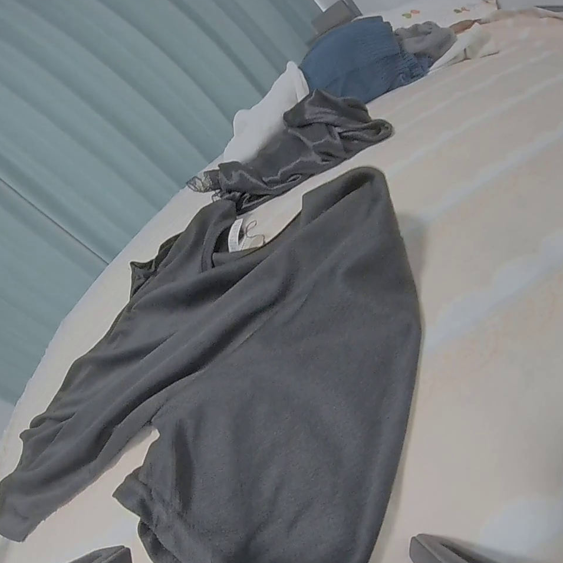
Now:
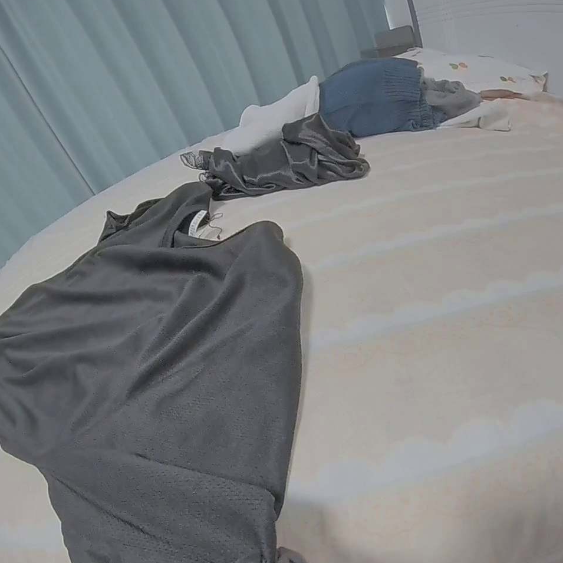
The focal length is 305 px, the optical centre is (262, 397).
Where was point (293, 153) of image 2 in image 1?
[309, 135]
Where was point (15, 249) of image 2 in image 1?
[50, 336]
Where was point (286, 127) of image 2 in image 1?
[287, 115]
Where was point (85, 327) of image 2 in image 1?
[149, 383]
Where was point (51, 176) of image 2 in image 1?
[62, 259]
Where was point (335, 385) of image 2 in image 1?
[529, 354]
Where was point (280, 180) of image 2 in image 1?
[305, 167]
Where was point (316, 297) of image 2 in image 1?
[432, 260]
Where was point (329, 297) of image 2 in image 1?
[449, 255]
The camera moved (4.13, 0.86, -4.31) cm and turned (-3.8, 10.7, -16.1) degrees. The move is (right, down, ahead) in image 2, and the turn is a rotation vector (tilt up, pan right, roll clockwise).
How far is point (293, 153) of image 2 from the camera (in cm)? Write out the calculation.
Match in image 1: (309, 135)
Lens distortion: too large to triangulate
Estimated depth ≈ 28.7 cm
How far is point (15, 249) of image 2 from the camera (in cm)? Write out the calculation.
Match in image 1: (50, 336)
Lens distortion: too large to triangulate
Estimated depth ≈ 155.7 cm
